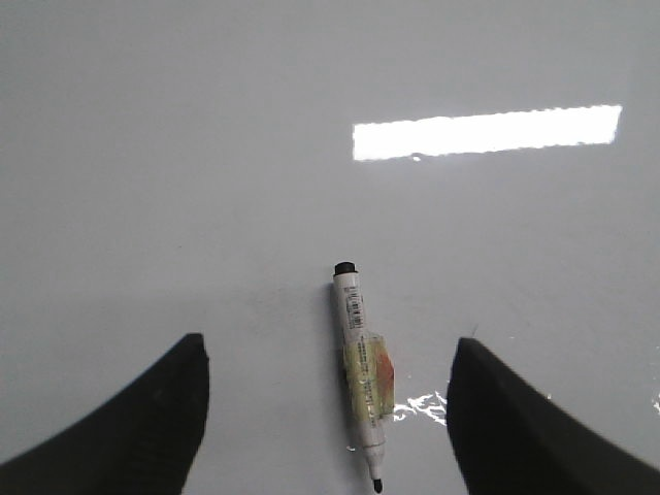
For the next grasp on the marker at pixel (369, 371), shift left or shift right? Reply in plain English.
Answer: Hmm, right.
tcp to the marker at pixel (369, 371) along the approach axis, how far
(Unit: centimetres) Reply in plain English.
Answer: About 15.5 centimetres, forward only.
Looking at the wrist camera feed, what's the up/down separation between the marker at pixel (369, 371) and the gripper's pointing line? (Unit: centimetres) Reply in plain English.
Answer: Go 11.4 centimetres down.
